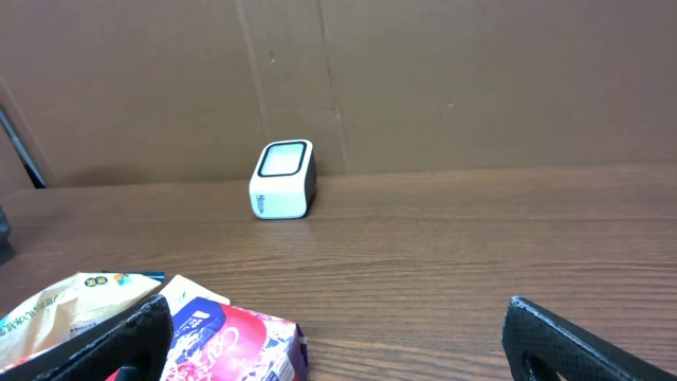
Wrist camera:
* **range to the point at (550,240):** 0.394 m.
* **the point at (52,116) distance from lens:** 0.783 m.
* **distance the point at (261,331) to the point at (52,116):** 0.839 m.
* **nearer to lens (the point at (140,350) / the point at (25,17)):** The point at (140,350).
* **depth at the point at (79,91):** 0.731 m.
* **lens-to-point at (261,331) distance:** 0.260 m.
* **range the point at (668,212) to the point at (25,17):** 1.120 m.
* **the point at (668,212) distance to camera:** 0.411 m.
